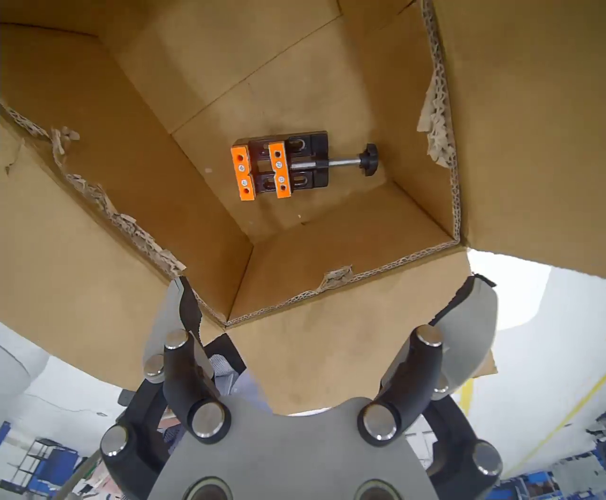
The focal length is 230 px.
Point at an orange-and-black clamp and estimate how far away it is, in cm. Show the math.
Location: (287, 164)
Edges: (234, 170), (378, 157)
Span in the image = sqrt((378 - 234)**2 + (170 - 157)**2) = 145 px
Physical span ~ 15.7 cm
Depth = focal length * physical span / span in the image = 230 * 15.7 / 145 = 24.9 cm
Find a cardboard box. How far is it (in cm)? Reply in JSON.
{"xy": [207, 75], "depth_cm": 23.5}
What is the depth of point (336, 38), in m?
0.213
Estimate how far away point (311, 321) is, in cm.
21.9
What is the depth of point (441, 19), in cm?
9.2
